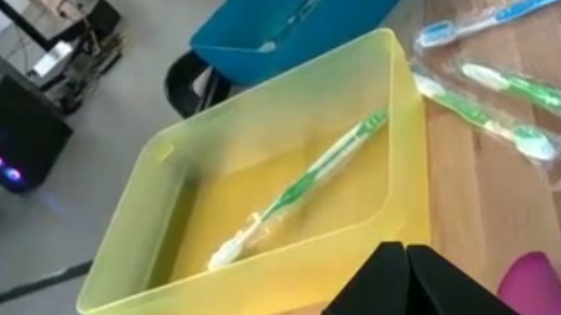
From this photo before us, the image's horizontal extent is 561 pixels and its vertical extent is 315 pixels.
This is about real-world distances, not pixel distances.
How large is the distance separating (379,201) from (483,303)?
349 millimetres

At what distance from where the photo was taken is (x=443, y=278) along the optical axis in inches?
3.39

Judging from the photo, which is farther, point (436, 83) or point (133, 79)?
point (133, 79)

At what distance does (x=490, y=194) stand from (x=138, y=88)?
365.0cm

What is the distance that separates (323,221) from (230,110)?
0.141 metres

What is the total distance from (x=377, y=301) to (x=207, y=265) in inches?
16.82

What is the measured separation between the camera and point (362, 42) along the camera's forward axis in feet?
1.482

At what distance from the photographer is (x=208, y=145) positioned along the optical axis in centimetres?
55.4

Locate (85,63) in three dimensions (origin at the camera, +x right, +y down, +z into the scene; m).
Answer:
(-1.429, -0.694, 4.554)

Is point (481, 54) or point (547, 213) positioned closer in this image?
point (547, 213)

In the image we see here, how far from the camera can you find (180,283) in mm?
383

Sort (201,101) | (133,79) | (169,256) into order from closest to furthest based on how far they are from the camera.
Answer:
1. (169,256)
2. (201,101)
3. (133,79)

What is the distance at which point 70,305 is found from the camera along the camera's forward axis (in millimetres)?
2512

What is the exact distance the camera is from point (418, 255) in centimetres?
9.8

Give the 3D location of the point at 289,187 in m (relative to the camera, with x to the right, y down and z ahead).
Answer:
(0.008, 0.024, 0.473)

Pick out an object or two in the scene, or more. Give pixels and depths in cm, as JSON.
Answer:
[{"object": "yellow bin", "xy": [140, 274], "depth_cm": 49.1}, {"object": "green toothbrush", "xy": [296, 190], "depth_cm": 46.9}]

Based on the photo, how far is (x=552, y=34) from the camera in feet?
1.396

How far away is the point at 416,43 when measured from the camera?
0.517 m
